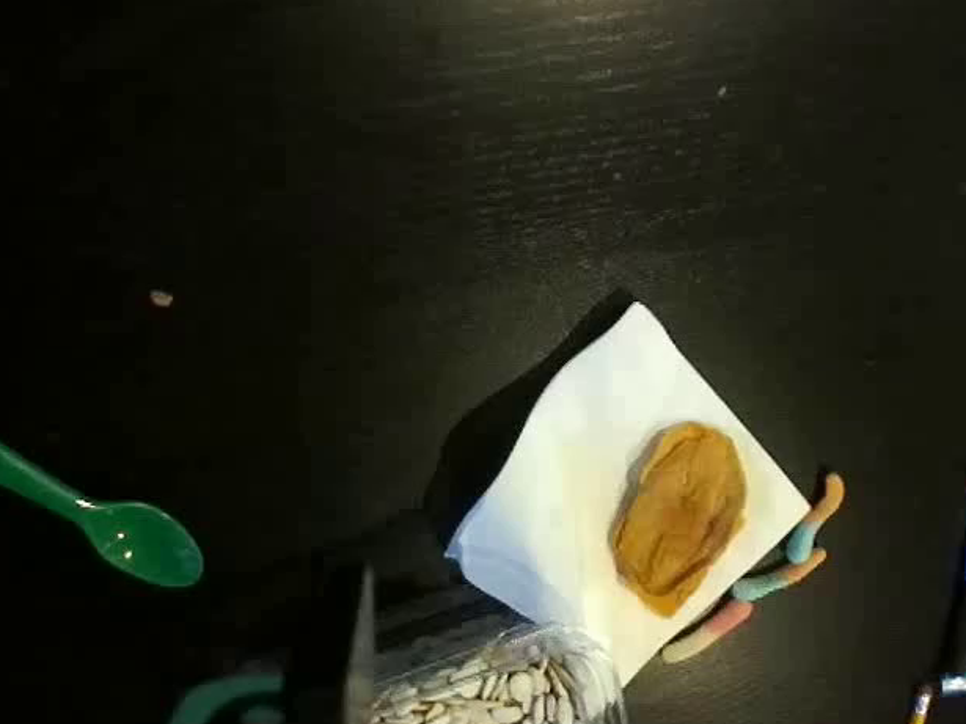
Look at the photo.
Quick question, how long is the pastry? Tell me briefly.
Roughly 8.9cm at its longest.
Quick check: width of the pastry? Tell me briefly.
Around 6.2cm across.
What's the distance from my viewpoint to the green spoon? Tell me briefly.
It's roughly 48.7cm from the lens.
